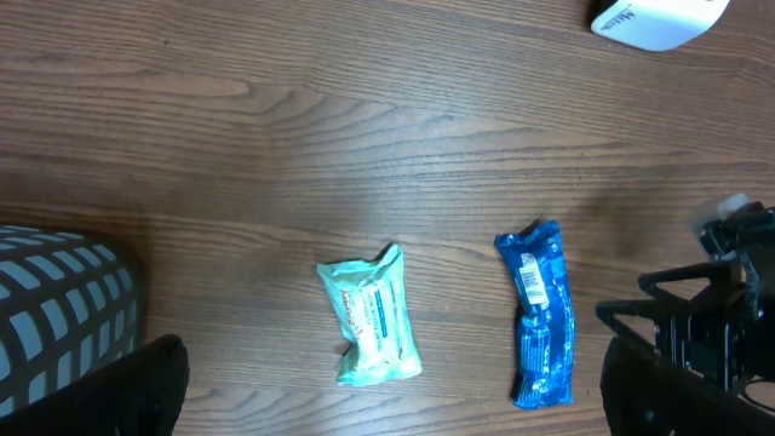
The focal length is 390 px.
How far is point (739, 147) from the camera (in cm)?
41.6
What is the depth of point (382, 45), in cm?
35.4
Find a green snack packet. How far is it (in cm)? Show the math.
Pixel: (365, 284)
Edges: (360, 261), (382, 381)
Size in pixels = √((382 − 360)² + (381 − 261)²) = 122 px
True size ≈ 11.4 cm
Distance from the camera = focal length × true size ÷ size in pixels = 390 × 11.4 ÷ 122 = 36.4 cm
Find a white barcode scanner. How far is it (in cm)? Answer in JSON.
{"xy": [652, 24], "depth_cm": 34.1}
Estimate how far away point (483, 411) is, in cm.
41.3
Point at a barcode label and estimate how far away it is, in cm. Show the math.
Pixel: (528, 271)
Edges: (526, 259), (538, 303)
Size in pixels = √((538 − 526)² + (303 − 259)²) = 46 px
True size ≈ 4.5 cm
Distance from the camera = focal length × true size ÷ size in pixels = 390 × 4.5 ÷ 46 = 38.2 cm
